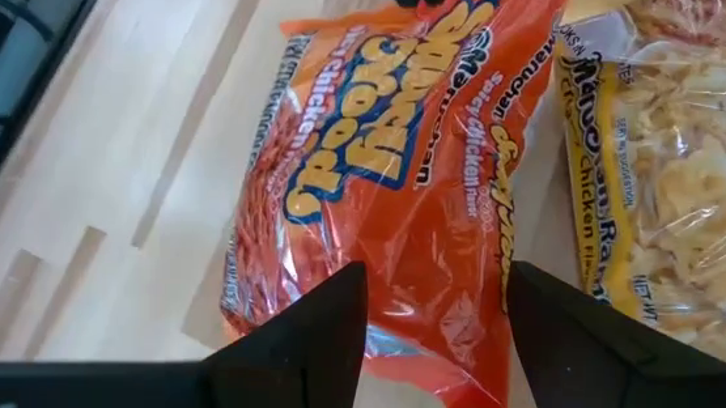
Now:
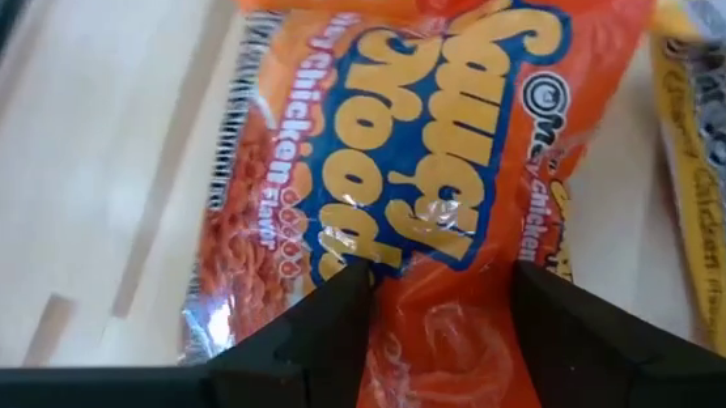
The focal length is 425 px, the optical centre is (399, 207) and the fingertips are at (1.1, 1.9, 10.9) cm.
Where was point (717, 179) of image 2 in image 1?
[592, 164]
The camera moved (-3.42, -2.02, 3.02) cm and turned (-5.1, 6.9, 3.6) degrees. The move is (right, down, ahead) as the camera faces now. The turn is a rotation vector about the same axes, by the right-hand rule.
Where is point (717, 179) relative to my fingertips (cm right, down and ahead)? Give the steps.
In image 1: (592, 164)
Lens distortion: small
With the camera's turn undone = (592, 164) rotated by (5.1, -6.9, -3.6) degrees = (531, 118)
Disparity in x = 531 - 717 = -186 px
Pixels from centre = 531 - 399 = 132 px
Depth = (focal length · move right - pixels from centre · move ahead) / disparity = (425 · (-3.42) - 132 · 3.02) / (-186) = (-1453.5 - 398.64) / (-186) = -1852.14 / (-186) = 10.0 cm
Right of the camera = (x - centre x) · depth / focal length = (717 - 399) · 10.0 / 425 = 7.5 cm
Down from the camera = (y - centre y) · depth / focal length = (179 - 207) · 10.0 / 425 = -0.7 cm
From the fingertips = (right, down, depth) - fingertips = (7.5, -0.7, 10.0) - (1.1, 1.9, 10.9) = (6.4, -2.6, -0.9) cm
Would closing now pinch that exact spot? no
